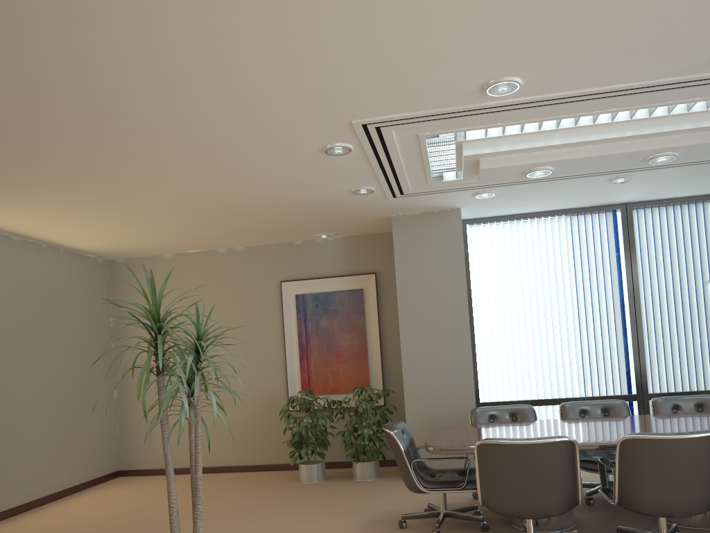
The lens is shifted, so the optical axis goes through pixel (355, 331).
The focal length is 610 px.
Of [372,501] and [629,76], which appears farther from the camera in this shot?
[372,501]

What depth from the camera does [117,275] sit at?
28.3 ft

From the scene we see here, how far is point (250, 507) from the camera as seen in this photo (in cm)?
617

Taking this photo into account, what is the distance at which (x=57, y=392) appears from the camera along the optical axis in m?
7.38

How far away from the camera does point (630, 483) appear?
12.6 feet

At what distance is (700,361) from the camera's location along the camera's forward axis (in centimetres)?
717

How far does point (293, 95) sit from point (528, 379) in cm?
495

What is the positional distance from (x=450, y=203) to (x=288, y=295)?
260cm

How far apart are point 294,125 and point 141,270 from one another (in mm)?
5136

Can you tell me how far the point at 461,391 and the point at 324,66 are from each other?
170 inches

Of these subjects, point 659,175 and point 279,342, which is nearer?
point 659,175

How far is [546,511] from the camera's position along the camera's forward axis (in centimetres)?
393

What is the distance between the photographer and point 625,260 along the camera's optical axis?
285 inches

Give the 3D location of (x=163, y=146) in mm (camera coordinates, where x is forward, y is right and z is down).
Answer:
(4395, -1378, -1327)

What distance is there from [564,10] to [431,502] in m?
4.35

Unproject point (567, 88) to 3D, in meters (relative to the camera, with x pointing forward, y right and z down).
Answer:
(3.86, 1.34, -1.53)

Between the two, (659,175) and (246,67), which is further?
(659,175)

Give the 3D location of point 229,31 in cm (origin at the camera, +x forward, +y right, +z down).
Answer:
(294, -60, -144)

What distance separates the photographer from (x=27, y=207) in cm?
570

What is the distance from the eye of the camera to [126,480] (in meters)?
8.20

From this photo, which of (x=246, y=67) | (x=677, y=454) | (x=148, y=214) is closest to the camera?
(x=246, y=67)

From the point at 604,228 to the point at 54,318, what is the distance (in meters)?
6.76

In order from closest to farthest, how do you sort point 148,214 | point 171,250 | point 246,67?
point 246,67 < point 148,214 < point 171,250
